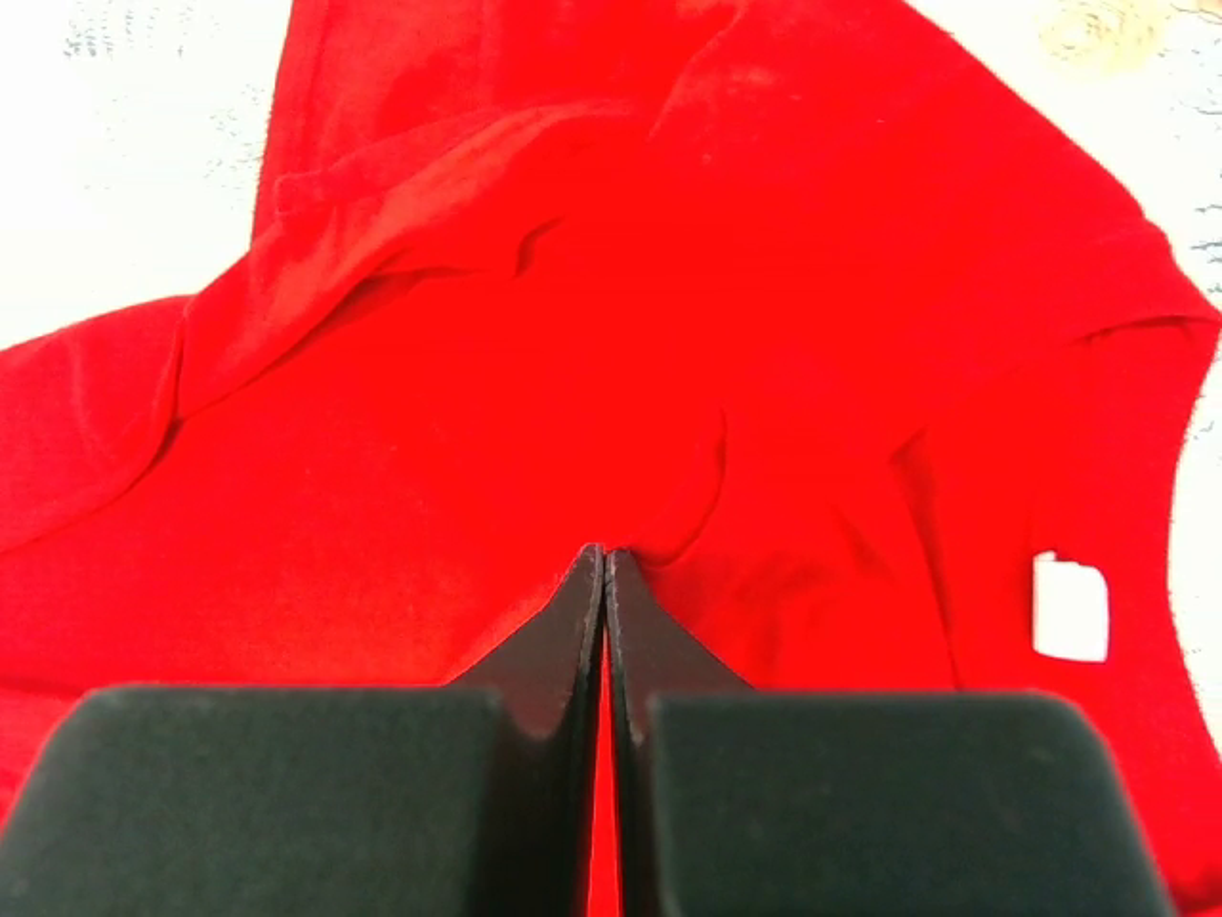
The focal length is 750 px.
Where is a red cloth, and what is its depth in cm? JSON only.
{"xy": [736, 291], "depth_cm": 23.7}
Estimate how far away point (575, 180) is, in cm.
24.0
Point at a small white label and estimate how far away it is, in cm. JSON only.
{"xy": [1072, 591], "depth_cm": 19.9}
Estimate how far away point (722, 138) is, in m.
0.218
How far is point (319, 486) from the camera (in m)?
0.305
